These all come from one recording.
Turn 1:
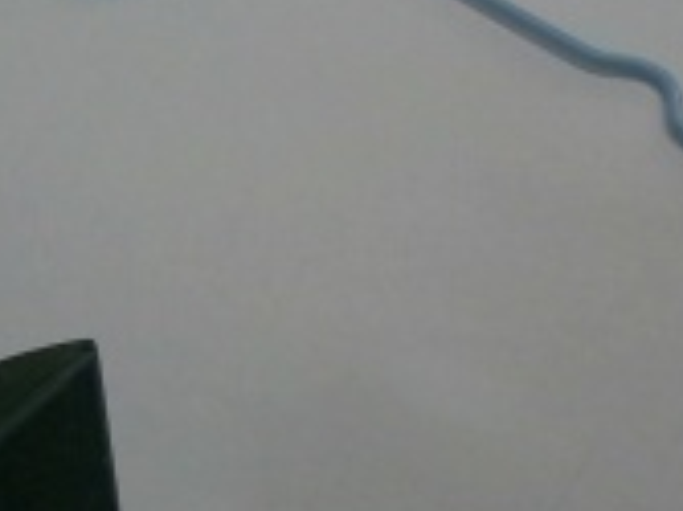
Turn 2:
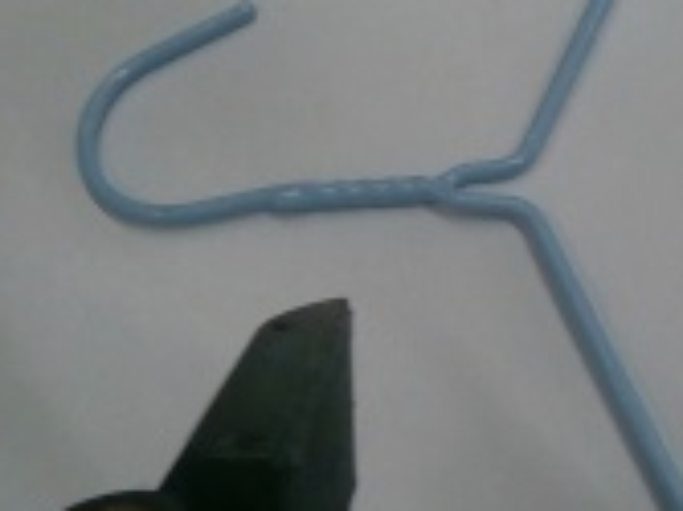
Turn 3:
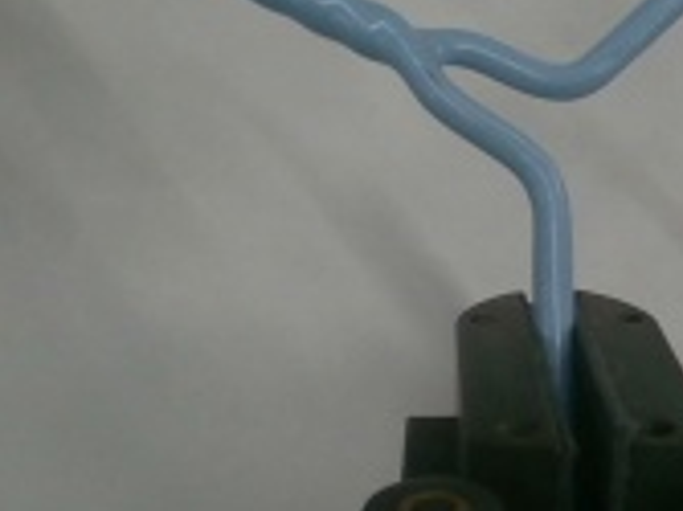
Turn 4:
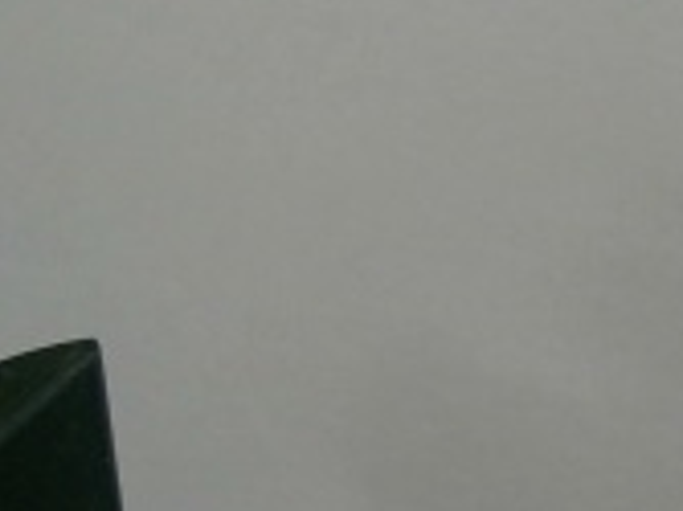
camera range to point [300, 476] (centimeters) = 21.3
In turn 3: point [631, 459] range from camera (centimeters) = 7.1
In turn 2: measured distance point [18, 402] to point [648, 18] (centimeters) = 16.0
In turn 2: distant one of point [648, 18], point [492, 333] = point [648, 18]
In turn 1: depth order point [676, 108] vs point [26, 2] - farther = point [26, 2]
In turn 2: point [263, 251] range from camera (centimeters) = 19.2
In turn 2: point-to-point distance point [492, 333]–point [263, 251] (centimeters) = 5.2
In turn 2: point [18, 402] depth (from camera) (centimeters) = 18.7
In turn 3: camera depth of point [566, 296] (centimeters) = 10.0
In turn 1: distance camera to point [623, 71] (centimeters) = 25.3
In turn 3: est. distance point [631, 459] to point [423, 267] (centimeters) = 6.8
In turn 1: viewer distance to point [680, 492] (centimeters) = 17.5
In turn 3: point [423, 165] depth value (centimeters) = 14.1
